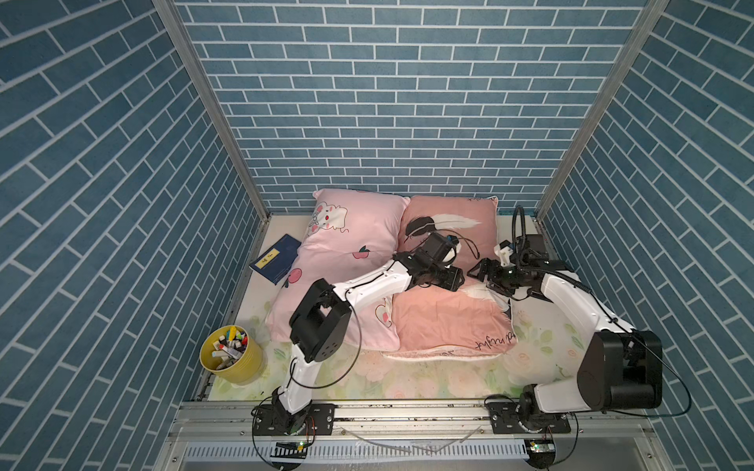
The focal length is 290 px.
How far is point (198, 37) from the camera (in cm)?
77.0
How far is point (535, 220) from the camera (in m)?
1.245
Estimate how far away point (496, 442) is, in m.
0.726
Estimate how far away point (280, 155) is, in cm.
105.4
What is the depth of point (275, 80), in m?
0.855
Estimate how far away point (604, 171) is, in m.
0.903
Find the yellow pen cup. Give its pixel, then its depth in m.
(229, 352), 0.732 m
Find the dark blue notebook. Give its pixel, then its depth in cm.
(275, 263), 106.1 cm
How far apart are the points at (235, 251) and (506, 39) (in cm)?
108.8
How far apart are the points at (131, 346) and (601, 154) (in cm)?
135.3
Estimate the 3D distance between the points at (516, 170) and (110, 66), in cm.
116.4
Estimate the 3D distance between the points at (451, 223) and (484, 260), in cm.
32.5
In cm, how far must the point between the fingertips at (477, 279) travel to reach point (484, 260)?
9.9
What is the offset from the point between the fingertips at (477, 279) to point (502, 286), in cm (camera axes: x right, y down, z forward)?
4.0, 0.6, -9.6
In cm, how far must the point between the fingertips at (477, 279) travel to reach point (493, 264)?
11.1
